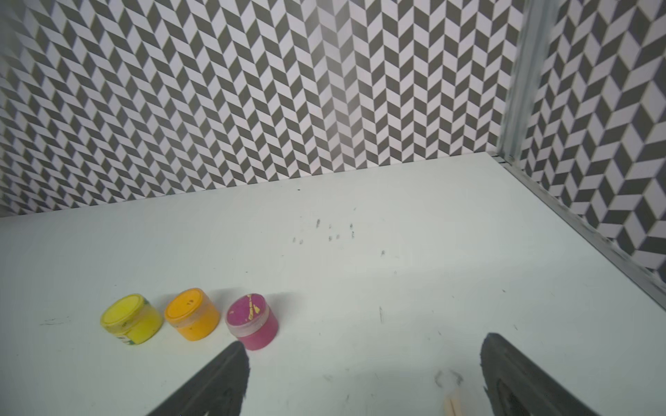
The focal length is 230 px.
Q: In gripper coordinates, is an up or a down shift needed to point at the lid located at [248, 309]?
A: down
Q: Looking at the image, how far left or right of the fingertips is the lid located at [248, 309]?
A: left by 9.4 centimetres
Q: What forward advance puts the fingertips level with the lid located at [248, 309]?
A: 8.6 centimetres
